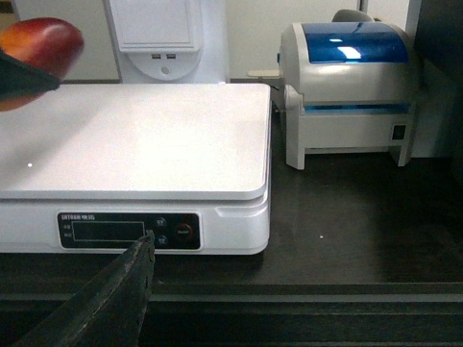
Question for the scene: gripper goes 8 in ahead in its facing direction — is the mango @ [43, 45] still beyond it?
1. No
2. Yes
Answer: 2
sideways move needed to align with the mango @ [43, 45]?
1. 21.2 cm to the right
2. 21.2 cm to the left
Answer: 2
